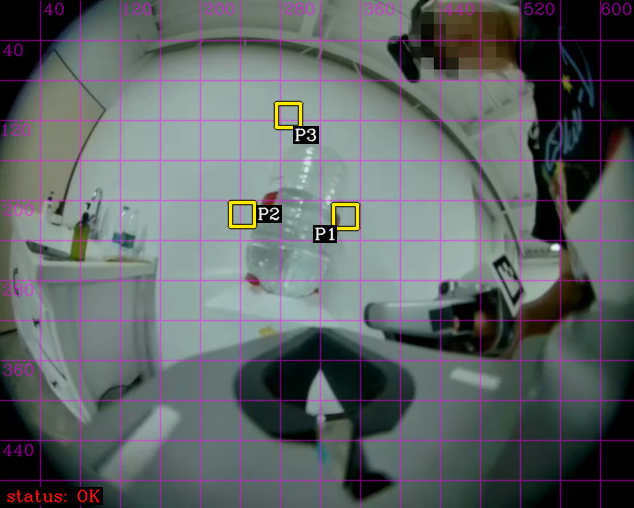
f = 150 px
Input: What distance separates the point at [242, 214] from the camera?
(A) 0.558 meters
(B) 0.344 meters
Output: (A)
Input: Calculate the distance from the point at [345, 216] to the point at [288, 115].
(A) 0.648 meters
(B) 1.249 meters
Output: (A)
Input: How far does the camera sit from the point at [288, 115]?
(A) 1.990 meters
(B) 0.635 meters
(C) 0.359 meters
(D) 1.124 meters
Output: (B)
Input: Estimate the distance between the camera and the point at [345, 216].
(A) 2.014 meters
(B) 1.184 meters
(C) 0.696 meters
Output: (C)
